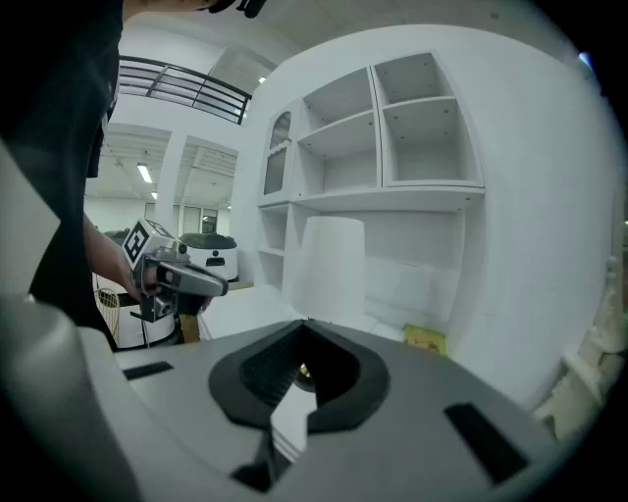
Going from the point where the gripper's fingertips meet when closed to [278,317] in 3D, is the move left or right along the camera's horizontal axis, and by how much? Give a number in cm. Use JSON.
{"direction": "left", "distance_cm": 13.5}

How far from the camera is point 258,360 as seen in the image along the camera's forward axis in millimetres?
60

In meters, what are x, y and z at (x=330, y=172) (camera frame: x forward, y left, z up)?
(0.791, -0.105, 0.449)

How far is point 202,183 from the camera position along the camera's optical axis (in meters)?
2.918

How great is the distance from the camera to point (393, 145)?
1.529 feet

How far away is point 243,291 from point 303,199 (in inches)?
23.60

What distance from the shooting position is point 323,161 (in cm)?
79.7

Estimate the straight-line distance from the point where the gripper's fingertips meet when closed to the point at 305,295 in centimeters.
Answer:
14.7

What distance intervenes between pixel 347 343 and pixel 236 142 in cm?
256.4

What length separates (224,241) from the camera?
46.73 inches

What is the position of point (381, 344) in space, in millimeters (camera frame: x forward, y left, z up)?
(68, -37, -51)

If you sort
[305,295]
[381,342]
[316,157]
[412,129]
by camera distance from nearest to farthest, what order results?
1. [381,342]
2. [305,295]
3. [412,129]
4. [316,157]

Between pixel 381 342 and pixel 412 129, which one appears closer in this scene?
pixel 381 342

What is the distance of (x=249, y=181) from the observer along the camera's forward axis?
56.22 inches

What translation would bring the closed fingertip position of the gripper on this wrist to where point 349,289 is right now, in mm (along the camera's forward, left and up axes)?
(131, -70, -13)

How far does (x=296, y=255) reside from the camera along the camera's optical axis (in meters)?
0.738

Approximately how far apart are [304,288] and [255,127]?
6.881 feet

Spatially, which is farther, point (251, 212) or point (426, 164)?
point (251, 212)

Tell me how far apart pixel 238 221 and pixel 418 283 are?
5.566ft

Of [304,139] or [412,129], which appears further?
[304,139]

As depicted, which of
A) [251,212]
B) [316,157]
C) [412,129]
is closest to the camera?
[412,129]

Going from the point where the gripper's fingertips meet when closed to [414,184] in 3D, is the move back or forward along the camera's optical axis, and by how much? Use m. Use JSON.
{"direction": "forward", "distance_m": 0.232}

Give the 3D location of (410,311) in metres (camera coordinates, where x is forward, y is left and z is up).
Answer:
(0.532, -0.416, -0.259)

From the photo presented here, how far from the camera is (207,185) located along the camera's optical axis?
3.045 metres

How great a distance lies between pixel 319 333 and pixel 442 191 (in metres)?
0.447

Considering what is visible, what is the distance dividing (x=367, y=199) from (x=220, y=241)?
1186 mm

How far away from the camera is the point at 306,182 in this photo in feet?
2.375
